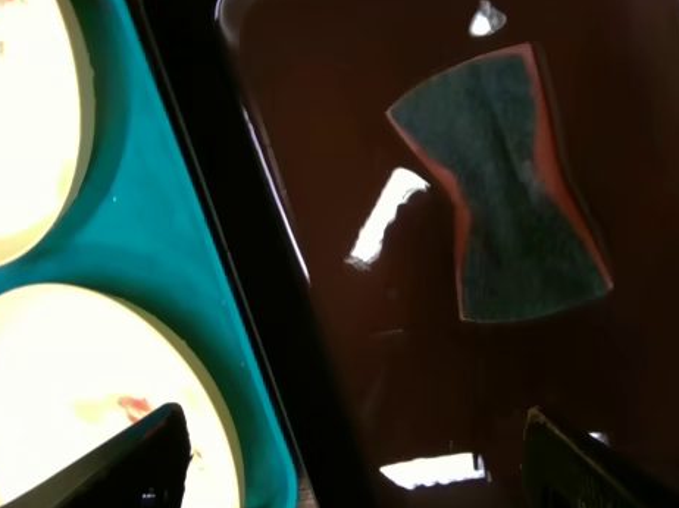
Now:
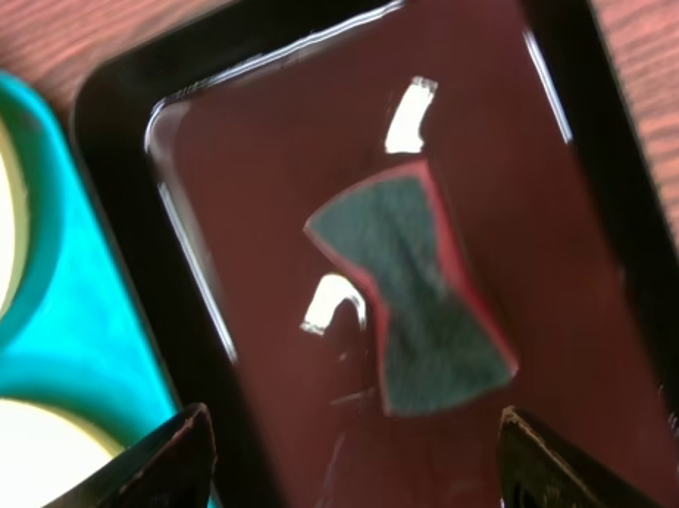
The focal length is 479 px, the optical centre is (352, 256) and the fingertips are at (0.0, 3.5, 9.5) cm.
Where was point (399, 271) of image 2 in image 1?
[492, 166]
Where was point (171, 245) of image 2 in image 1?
[239, 137]
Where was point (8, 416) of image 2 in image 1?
[80, 302]
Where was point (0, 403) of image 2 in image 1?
[74, 290]
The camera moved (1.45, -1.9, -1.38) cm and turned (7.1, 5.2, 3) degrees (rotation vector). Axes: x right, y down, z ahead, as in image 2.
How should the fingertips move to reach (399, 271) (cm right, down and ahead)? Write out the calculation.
Same point in image 1: (492, 166)
Lens distortion: small
With the camera's turn undone = (492, 166) rotated by (-7.1, -5.2, -3) degrees = (441, 222)
Parallax in y = 222 - 271 = -49 px
Pixels from centre = 222 - 256 = -34 px
Depth = (focal length * move down - pixels from centre * move ahead) / parallax = (479 * (-1.9) - (-34) * (-1.38)) / (-49) = (-910.1 - 46.92) / (-49) = -957.02 / (-49) = 19.5 cm
Right of the camera = (x - centre x) * depth / focal length = (399 - 352) * 19.5 / 479 = 1.9 cm
Down from the camera = (y - centre y) * depth / focal length = (271 - 256) * 19.5 / 479 = 0.6 cm
From the fingertips = (right, down, depth) - fingertips = (1.9, 0.6, 19.5) - (0.0, 3.5, 9.5) = (1.9, -2.9, 10.0) cm
Between the fingers? no
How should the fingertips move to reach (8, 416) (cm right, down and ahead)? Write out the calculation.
Same point in image 1: (80, 302)
Lens distortion: small
With the camera's turn undone = (80, 302) rotated by (-7.1, -5.2, -3) degrees = (17, 384)
Parallax in y = 384 - 416 = -32 px
Pixels from centre = 384 - 256 = 128 px
Depth = (focal length * move down - pixels from centre * move ahead) / parallax = (479 * (-1.9) - 128 * (-1.38)) / (-32) = (-910.1 - (-176.64)) / (-32) = -733.46 / (-32) = 22.9 cm
Right of the camera: about -16.7 cm
Down from the camera: about 7.8 cm
From the fingertips = (right, down, depth) - fingertips = (-16.7, 7.8, 22.9) - (0.0, 3.5, 9.5) = (-16.7, 4.3, 13.4) cm
Between the fingers? no
